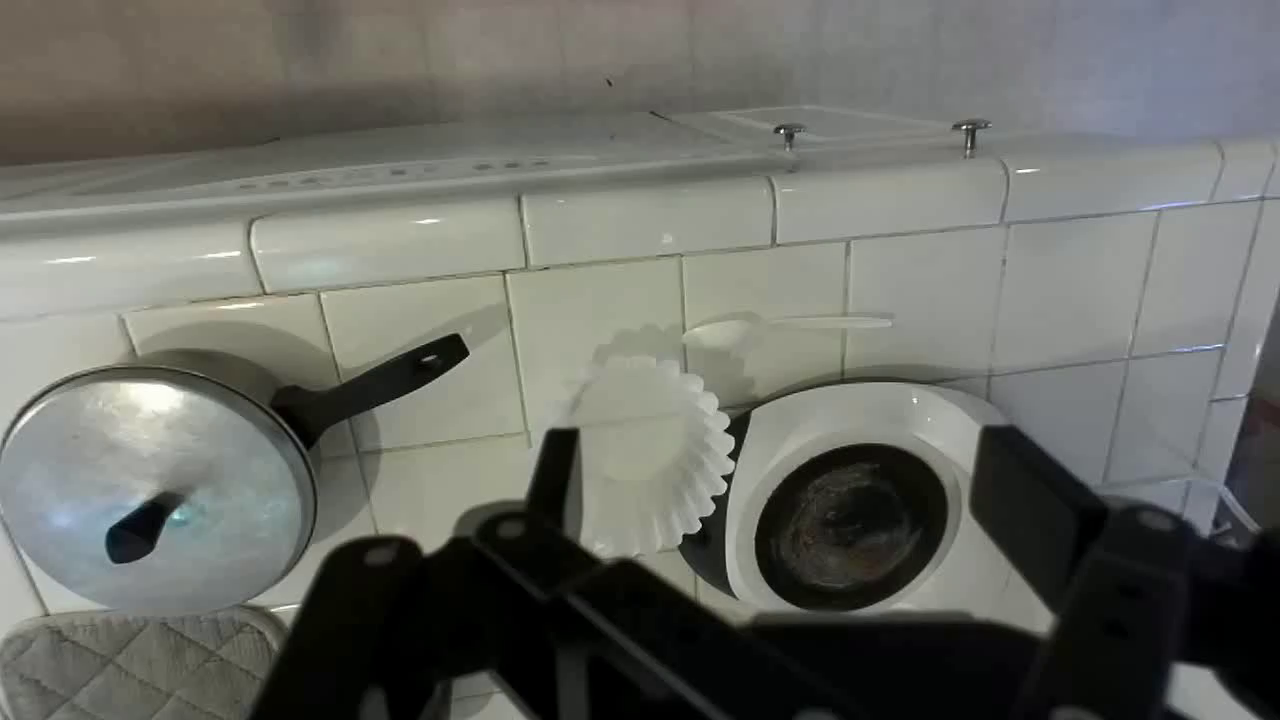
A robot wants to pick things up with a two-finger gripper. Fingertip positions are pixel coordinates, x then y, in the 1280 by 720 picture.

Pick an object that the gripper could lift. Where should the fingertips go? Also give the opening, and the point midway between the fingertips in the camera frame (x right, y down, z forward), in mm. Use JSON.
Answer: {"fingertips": [[92, 516], [174, 554]], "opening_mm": 45, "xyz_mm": [-282, 94, 406]}

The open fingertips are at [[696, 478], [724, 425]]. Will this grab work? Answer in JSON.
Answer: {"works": false, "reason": "too_narrow"}

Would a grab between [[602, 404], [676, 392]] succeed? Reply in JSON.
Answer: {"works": false, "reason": "finger_hits_object"}

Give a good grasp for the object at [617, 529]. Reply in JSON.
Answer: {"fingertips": [[679, 447], [740, 456]]}

